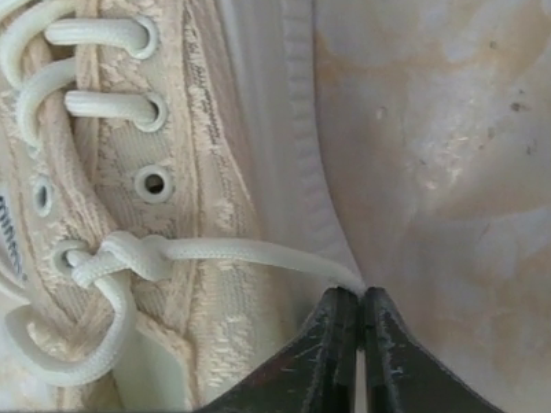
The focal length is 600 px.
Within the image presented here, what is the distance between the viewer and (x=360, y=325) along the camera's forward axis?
120mm

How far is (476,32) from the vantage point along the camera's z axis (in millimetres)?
146

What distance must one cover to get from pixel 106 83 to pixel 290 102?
4.3 centimetres

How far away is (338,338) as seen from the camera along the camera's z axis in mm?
106

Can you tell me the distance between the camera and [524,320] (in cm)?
15.6

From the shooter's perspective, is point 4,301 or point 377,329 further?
point 4,301

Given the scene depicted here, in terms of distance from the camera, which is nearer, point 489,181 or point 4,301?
point 489,181

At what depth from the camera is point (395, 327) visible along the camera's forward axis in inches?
4.27

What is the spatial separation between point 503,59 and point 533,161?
0.027 metres

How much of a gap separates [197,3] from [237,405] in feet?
0.281

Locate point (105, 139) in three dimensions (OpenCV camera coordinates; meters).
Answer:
(-0.037, -0.015, 0.139)

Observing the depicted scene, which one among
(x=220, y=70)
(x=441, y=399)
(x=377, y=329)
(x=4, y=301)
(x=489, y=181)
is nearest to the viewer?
(x=441, y=399)

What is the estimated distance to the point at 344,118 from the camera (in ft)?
0.555

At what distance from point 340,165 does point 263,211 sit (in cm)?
4.3

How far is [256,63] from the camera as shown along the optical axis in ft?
0.451

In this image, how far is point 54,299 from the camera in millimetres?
148

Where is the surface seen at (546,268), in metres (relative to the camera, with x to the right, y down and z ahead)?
(0.072, 0.017, 0.150)
